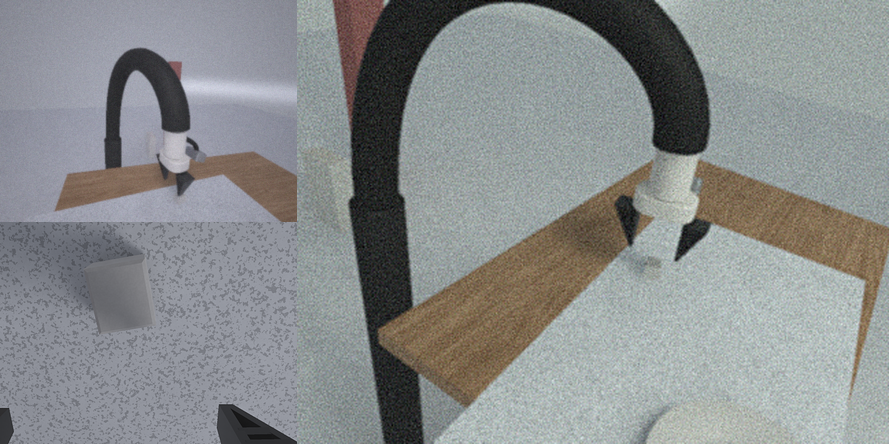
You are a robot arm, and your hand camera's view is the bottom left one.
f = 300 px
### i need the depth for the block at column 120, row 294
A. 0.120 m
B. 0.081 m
A

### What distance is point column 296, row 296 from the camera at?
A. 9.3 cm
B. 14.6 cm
B

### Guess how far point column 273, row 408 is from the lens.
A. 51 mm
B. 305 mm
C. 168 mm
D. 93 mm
C

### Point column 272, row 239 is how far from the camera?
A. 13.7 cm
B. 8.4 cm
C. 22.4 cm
A

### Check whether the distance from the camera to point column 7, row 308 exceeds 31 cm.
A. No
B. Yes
A

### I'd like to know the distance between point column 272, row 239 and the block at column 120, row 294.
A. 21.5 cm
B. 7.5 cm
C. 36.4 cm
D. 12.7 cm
B

